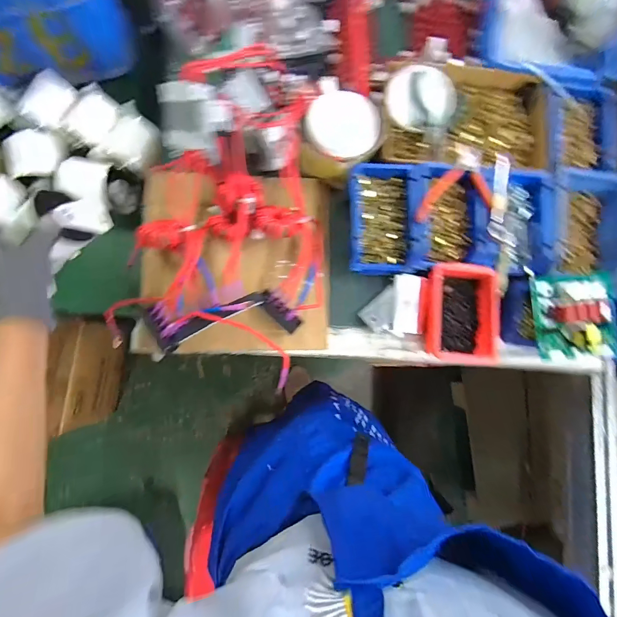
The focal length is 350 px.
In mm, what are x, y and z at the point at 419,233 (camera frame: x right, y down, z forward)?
(173, -117, 545)

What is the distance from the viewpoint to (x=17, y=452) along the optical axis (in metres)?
0.303

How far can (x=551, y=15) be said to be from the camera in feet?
1.970

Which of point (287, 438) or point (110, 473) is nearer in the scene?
point (287, 438)

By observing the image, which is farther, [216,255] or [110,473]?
[110,473]

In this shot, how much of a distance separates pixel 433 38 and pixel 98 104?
0.585 meters

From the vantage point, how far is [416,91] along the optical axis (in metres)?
0.569

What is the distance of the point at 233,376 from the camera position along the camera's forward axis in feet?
4.220

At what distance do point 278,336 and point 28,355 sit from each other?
310 millimetres

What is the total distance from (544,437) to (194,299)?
3.333ft

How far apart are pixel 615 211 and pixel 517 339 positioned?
0.255 meters

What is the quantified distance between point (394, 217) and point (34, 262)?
19.02 inches

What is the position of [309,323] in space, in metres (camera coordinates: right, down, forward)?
(0.002, 0.024, 0.558)

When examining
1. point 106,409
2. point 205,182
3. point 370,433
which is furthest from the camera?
point 106,409

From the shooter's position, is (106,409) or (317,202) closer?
(317,202)

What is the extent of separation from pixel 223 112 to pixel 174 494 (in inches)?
48.83

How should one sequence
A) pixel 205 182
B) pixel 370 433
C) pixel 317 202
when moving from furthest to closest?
1. pixel 370 433
2. pixel 317 202
3. pixel 205 182

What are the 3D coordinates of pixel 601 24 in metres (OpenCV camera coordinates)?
(0.462, -0.448, 0.551)

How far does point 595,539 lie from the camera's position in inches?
23.43

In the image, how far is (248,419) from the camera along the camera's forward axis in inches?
49.06

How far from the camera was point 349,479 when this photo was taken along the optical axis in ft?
1.485

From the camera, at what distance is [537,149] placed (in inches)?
22.73

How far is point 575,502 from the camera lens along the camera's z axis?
633 mm
